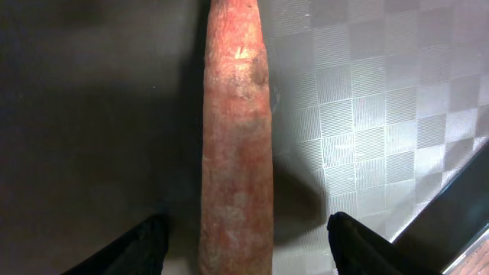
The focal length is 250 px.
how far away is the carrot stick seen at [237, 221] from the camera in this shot 7.3 cm
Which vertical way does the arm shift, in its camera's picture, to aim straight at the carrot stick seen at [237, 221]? up
